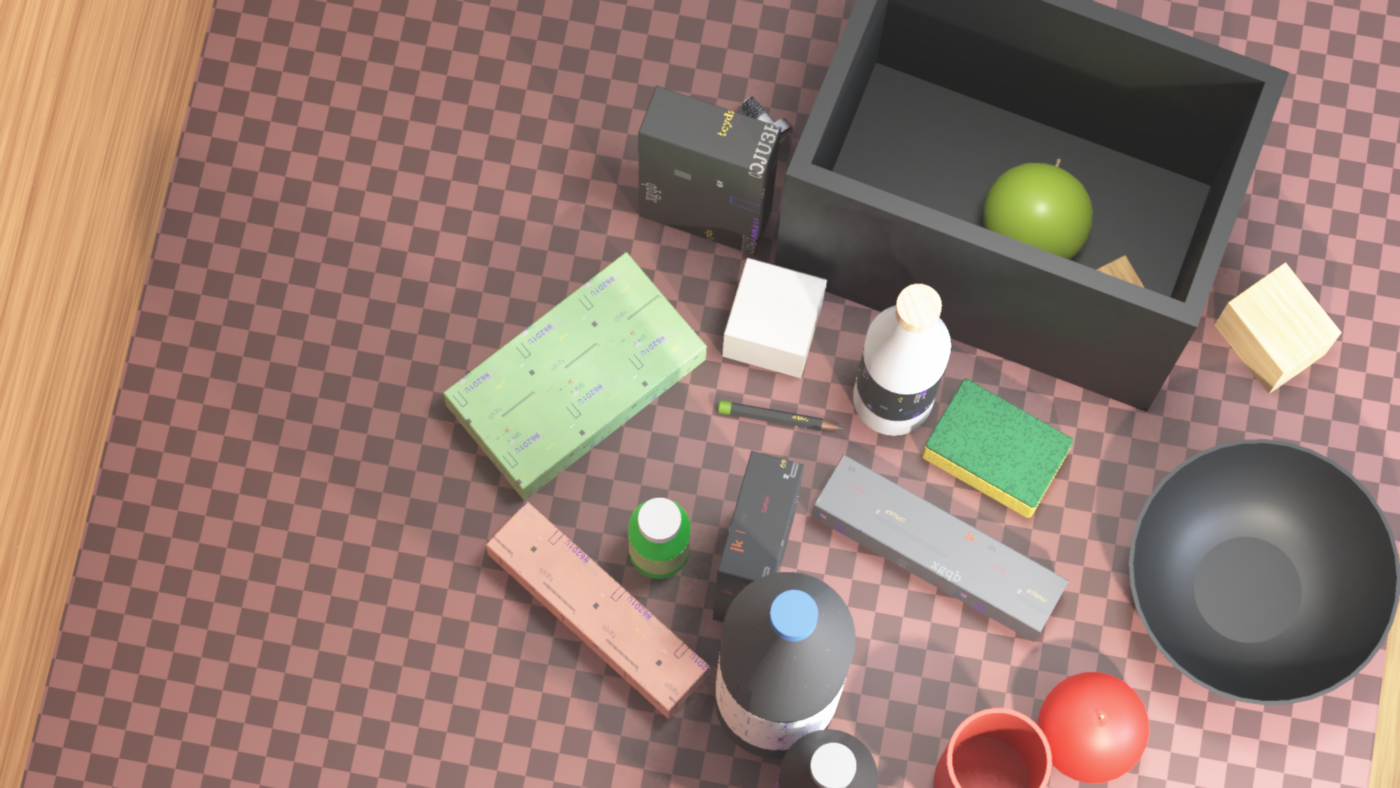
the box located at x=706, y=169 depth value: 2.19m
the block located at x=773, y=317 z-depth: 2.26m
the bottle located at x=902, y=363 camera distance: 2.15m
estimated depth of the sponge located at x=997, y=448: 2.26m
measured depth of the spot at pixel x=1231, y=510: 2.28m
